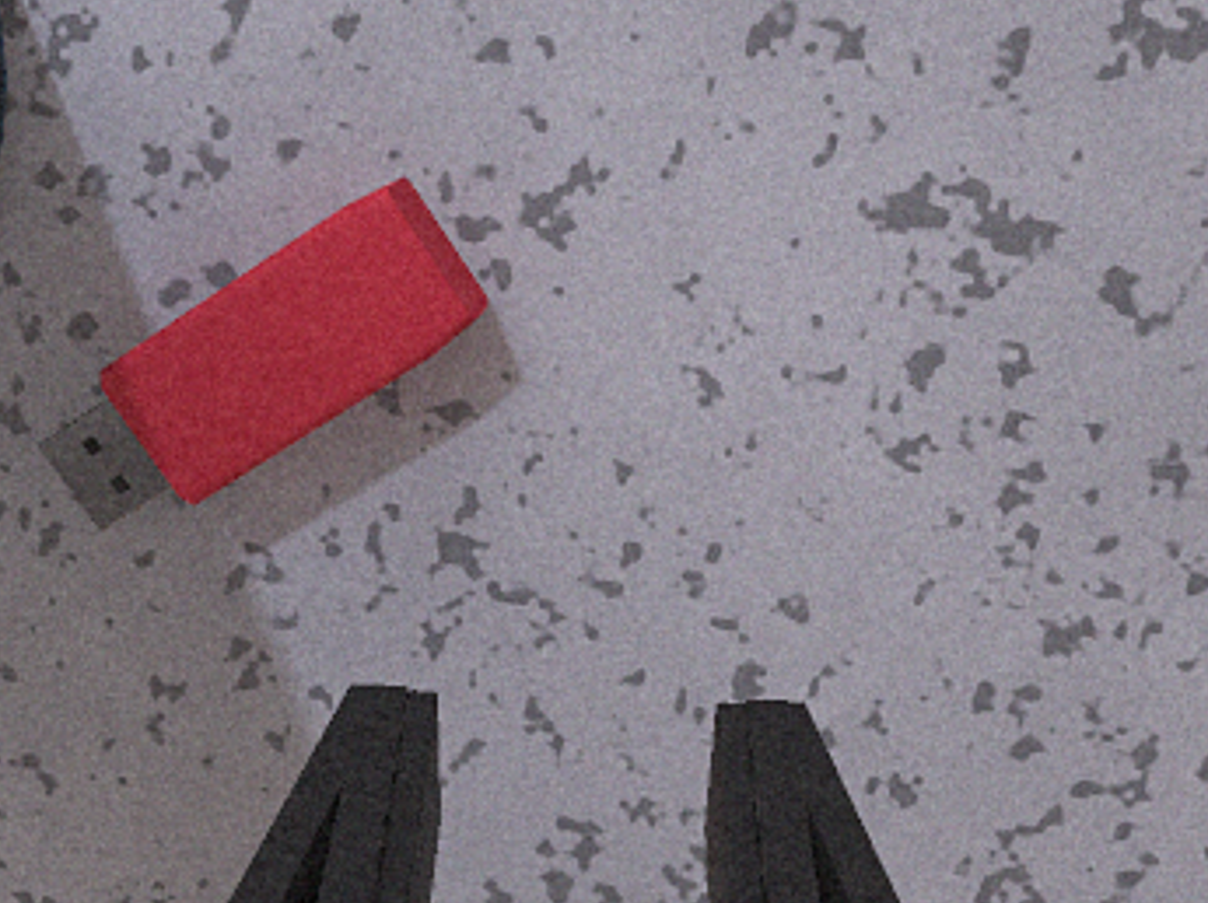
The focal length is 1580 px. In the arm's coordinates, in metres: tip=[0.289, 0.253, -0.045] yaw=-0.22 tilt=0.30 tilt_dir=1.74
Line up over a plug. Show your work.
Plug: at (271, 358)
Where the gripper would land: (634, 533)
Offset right in the picture ~ -0.038 m
Offset up in the picture ~ 0.020 m
Picture right, in the arm's axes = (cos(yaw), sin(yaw)) = (cos(-0.22), sin(-0.22)) = (0.976, -0.218)
Picture up, in the arm's axes = (-sin(yaw), cos(yaw)) = (0.218, 0.976)
Move = offset right * picture right + offset up * picture up = -0.038 * (0.976, -0.218) + 0.020 * (0.218, 0.976) = (-0.033, 0.028) m
Target = tip + move = (0.289, 0.253) + (-0.033, 0.028) = (0.256, 0.281) m
Length of the move = sqrt((-0.033)**2 + 0.028**2) = 0.043 m
Already lined up (within 0.02 m)? 0.043 >= 0.02, so no
